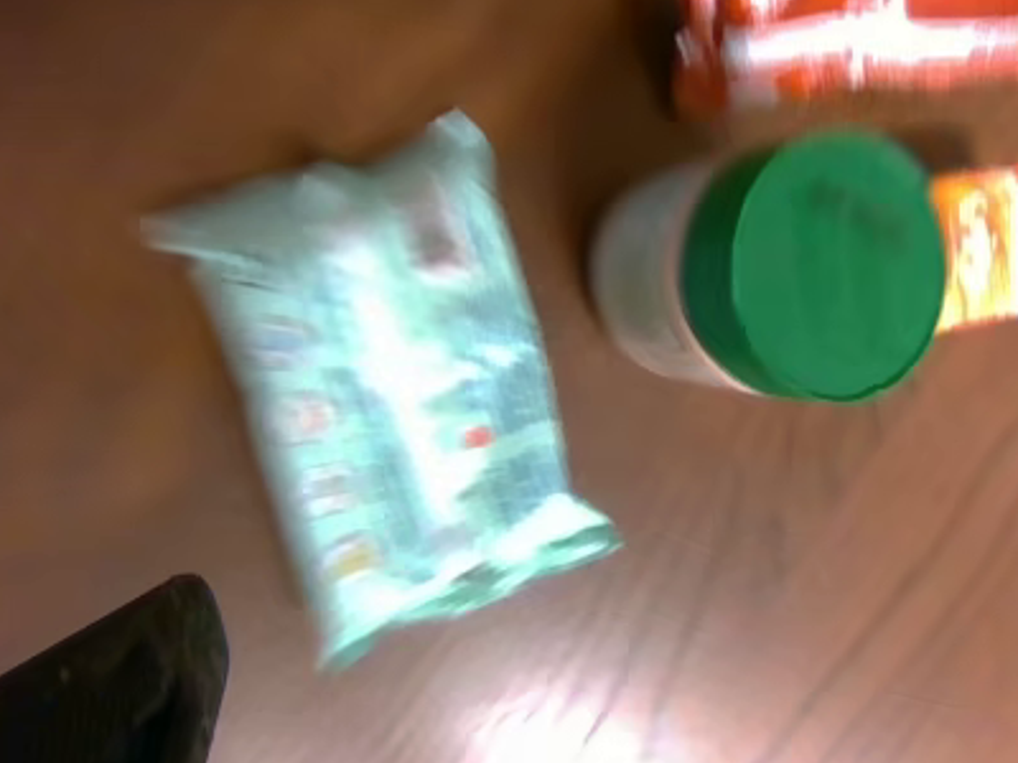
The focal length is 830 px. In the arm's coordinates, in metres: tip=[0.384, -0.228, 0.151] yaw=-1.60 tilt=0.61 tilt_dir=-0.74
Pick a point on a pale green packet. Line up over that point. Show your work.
Pale green packet: pixel (390, 413)
Going straight down, the gripper lands at: (404, 464)
Offset right in the picture ≈ -0.004 m
Offset up in the picture ≈ 0.015 m
Picture right, in the arm's axes = (cos(yaw), sin(yaw)) = (cos(-1.60), sin(-1.60)) = (-0.029, -1.000)
Picture up, in the arm's axes = (-sin(yaw), cos(yaw)) = (1.000, -0.029)
Move = offset right · picture right + offset up · picture up = -0.004 · (-0.029, -1.000) + 0.015 · (1.000, -0.029) = (0.015, 0.004) m
Goal = tip + move = (0.384, -0.228) + (0.015, 0.004) = (0.399, -0.224) m
Distance to move = √(0.015² + 0.004²) = 0.016 m
Lined up before the move (within 0.02 m)? 0.016 < 0.02, so yes
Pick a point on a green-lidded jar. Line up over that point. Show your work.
Green-lidded jar: pixel (810, 270)
Going straight down, the gripper lands at: (404, 464)
Offset right in the picture ≈ 0.083 m
Offset up in the picture ≈ 0.052 m
Picture right, in the arm's axes = (cos(yaw), sin(yaw)) = (cos(-1.60), sin(-1.60)) = (-0.029, -1.000)
Picture up, in the arm's axes = (-sin(yaw), cos(yaw)) = (1.000, -0.029)
Move = offset right · picture right + offset up · picture up = 0.083 · (-0.029, -1.000) + 0.052 · (1.000, -0.029) = (0.050, -0.085) m
Goal = tip + move = (0.384, -0.228) + (0.050, -0.085) = (0.434, -0.313) m
Distance to move = √(0.050² + (-0.085)²) = 0.099 m
Lined up before the move (within 0.02 m)? 0.099 ≥ 0.02, so no
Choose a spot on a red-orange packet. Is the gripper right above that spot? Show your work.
Red-orange packet: pixel (864, 19)
Going straight down, the gripper lands at: (404, 464)
Offset right in the picture ≈ 0.146 m
Offset up in the picture ≈ 0.144 m
Picture right, in the arm's axes = (cos(yaw), sin(yaw)) = (cos(-1.60), sin(-1.60)) = (-0.029, -1.000)
Picture up, in the arm's axes = (-sin(yaw), cos(yaw)) = (1.000, -0.029)
Move = offset right · picture right + offset up · picture up = 0.146 · (-0.029, -1.000) + 0.144 · (1.000, -0.029) = (0.140, -0.150) m
Goal = tip + move = (0.384, -0.228) + (0.140, -0.150) = (0.524, -0.378) m
Distance to move = √(0.140² + (-0.150)²) = 0.205 m
Lined up (within 0.02 m)? 0.205 ≥ 0.02, so no
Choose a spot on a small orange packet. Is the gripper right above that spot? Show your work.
Small orange packet: pixel (991, 240)
Going straight down, the gripper lands at: (404, 464)
Offset right in the picture ≈ 0.202 m
Offset up in the picture ≈ 0.073 m
Picture right, in the arm's axes = (cos(yaw), sin(yaw)) = (cos(-1.60), sin(-1.60)) = (-0.029, -1.000)
Picture up, in the arm's axes = (-sin(yaw), cos(yaw)) = (1.000, -0.029)
Move = offset right · picture right + offset up · picture up = 0.202 · (-0.029, -1.000) + 0.073 · (1.000, -0.029) = (0.067, -0.204) m
Goal = tip + move = (0.384, -0.228) + (0.067, -0.204) = (0.451, -0.432) m
Distance to move = √(0.067² + (-0.204)²) = 0.215 m
Lined up (within 0.02 m)? 0.215 ≥ 0.02, so no
